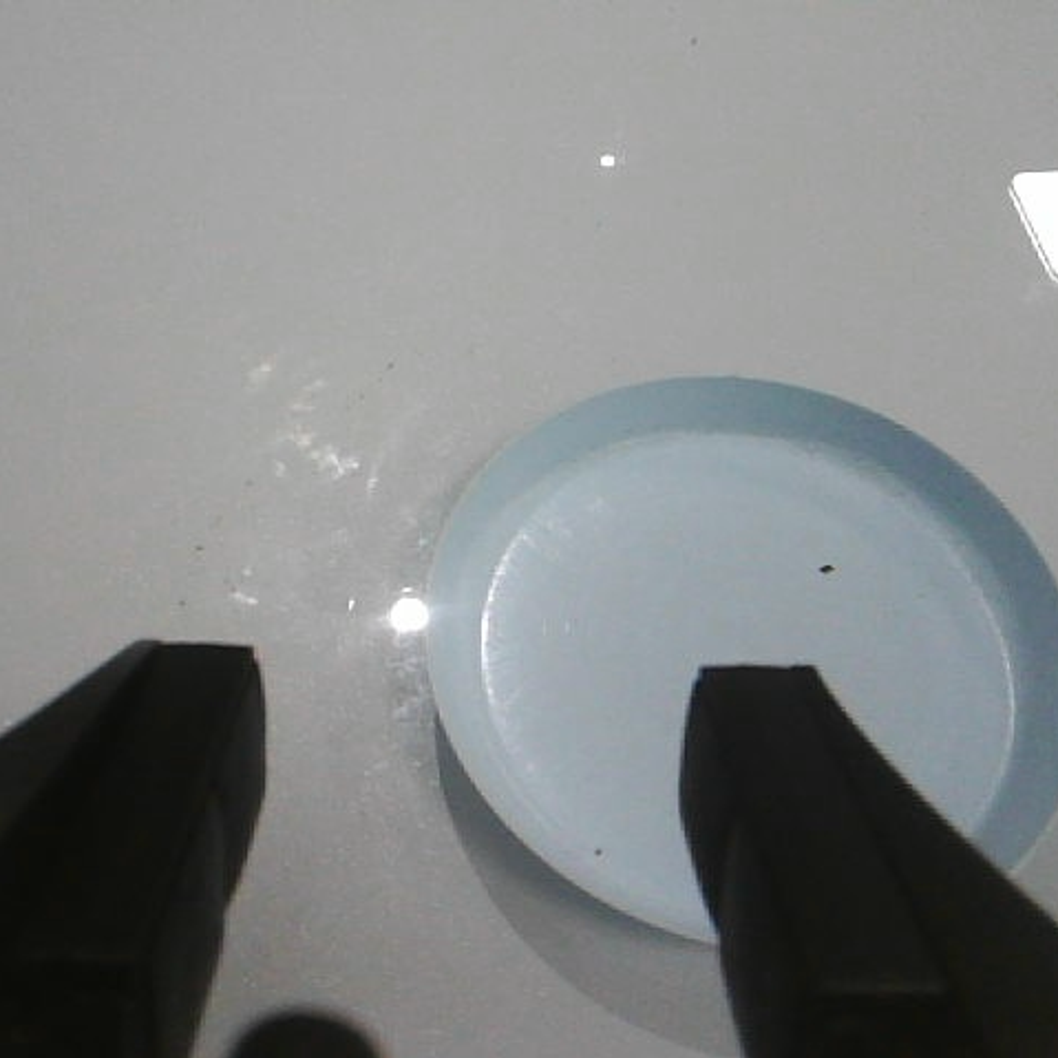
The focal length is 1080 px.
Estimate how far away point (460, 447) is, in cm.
38.1
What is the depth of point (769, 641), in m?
0.329
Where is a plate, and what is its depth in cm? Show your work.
Location: (676, 529)
Endpoints: (442, 718), (1048, 572)
Span in the image = sqrt((1048 - 442)**2 + (718 - 572)**2) = 623 px
True span ~ 18.5 cm
Distance = focal length * true span / span in the image = 1080 * 18.5 / 623 = 32.1 cm
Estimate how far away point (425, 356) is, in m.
0.408
